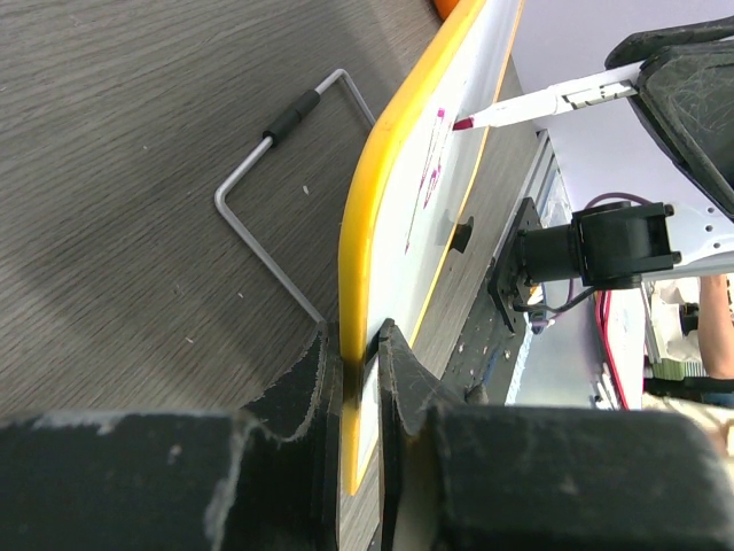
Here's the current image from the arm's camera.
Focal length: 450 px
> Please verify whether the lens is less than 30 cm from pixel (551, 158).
No
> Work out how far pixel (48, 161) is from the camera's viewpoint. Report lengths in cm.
16.2 cm
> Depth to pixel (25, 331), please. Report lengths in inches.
5.9 in
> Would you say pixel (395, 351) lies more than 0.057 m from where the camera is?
Yes
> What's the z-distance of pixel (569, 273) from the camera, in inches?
19.3 in
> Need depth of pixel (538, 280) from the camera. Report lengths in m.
0.519 m
